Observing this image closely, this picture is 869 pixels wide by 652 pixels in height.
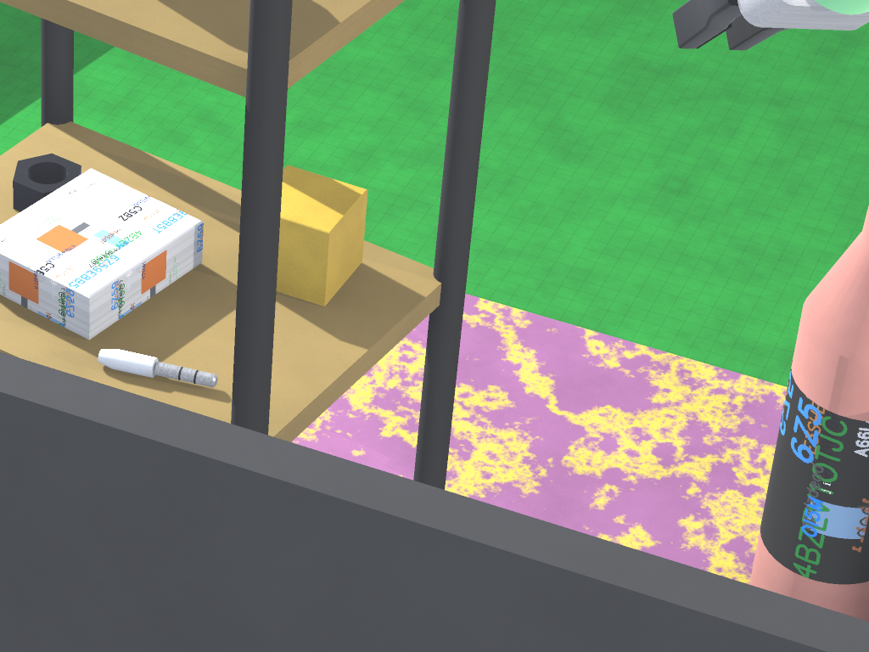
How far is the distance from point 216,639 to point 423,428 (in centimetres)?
46.3

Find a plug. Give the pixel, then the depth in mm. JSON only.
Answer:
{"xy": [153, 367], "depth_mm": 1299}

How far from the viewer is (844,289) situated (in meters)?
1.409

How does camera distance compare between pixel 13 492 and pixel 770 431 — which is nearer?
pixel 13 492

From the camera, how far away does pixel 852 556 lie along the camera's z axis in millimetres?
1481

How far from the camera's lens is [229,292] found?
4.474 ft

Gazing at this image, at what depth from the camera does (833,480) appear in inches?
57.20

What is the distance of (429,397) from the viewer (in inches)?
56.17

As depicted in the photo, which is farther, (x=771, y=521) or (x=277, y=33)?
(x=771, y=521)

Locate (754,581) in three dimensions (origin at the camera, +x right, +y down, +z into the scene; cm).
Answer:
(17.6, 14.0, 153.3)

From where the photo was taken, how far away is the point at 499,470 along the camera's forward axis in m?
1.611

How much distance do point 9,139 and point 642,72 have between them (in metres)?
0.824

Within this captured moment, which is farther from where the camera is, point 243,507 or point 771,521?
point 771,521

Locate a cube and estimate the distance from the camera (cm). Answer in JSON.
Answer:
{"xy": [318, 234], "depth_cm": 133.7}

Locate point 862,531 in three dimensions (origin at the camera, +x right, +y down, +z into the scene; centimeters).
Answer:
(22.5, 10.8, 147.1)

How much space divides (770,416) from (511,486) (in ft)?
0.581

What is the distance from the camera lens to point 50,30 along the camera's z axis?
144.1 centimetres

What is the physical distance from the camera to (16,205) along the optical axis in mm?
1404

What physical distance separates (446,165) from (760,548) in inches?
12.35
